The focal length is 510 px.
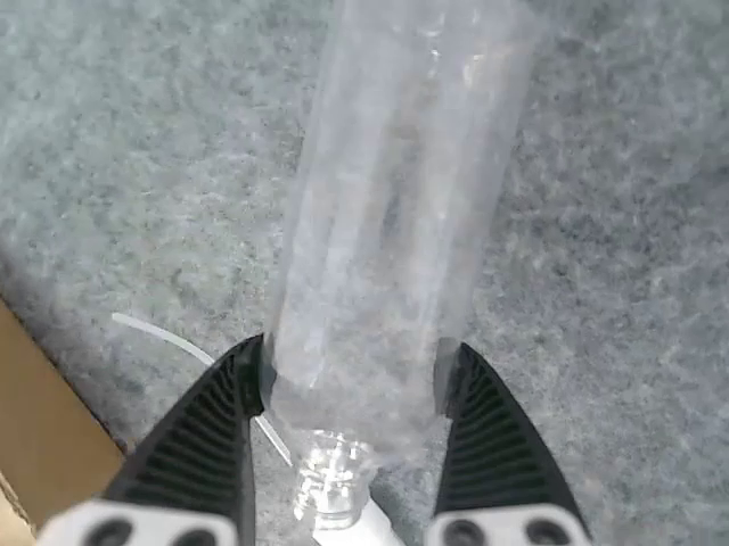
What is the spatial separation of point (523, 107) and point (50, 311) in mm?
225

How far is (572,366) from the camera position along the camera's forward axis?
168 mm

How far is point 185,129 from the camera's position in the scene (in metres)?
0.21

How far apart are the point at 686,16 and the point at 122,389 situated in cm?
25.4

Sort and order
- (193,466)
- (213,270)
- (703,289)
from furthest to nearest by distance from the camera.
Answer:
(213,270), (703,289), (193,466)

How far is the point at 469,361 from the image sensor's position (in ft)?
0.40

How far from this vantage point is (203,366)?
0.702ft

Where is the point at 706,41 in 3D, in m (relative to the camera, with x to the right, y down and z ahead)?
(0.097, -0.068, 0.150)

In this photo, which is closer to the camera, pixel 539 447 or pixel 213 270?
pixel 539 447

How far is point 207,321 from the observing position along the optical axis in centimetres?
21.2

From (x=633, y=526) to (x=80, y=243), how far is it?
24.5 cm

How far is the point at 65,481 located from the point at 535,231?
20.8cm

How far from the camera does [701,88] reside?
151mm

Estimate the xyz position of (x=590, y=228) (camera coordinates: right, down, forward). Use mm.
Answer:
(68, -15, 163)

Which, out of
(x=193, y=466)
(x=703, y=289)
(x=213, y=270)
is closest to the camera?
(x=193, y=466)

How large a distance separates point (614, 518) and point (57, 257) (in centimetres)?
25.0

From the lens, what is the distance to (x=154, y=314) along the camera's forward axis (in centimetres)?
22.1

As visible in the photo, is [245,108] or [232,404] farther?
[245,108]

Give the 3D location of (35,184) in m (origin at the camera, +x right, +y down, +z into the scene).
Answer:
(-0.158, -0.041, 0.239)

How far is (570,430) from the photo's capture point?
169 millimetres

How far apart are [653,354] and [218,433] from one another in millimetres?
133

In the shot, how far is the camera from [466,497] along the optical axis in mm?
86
